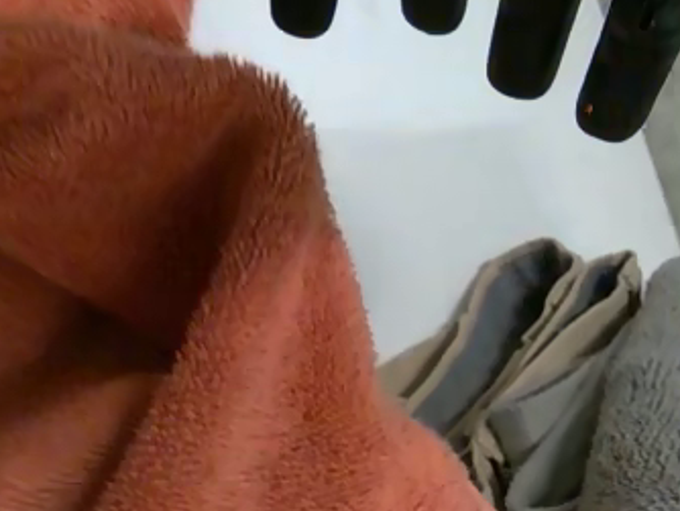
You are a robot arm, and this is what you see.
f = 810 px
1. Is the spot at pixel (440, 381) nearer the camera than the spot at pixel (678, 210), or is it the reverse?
The nearer one is the spot at pixel (440, 381).
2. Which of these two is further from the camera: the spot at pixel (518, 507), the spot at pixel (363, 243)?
The spot at pixel (363, 243) sits farther back.
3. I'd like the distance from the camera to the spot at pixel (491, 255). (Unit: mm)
That's 405 mm.
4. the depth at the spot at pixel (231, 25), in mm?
The camera is 306 mm from the spot at pixel (231, 25).
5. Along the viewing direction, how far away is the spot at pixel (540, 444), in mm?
The spot at pixel (540, 444) sits about 255 mm away.
